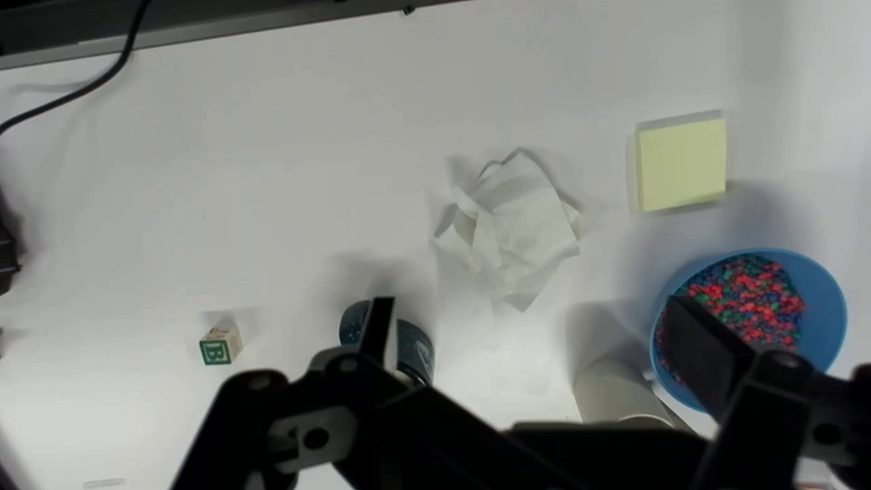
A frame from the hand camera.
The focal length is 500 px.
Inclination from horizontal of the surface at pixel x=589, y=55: 0°
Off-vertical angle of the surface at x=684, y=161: 89°
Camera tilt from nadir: 19°
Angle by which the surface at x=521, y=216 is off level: 2°
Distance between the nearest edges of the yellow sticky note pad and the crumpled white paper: 57 mm
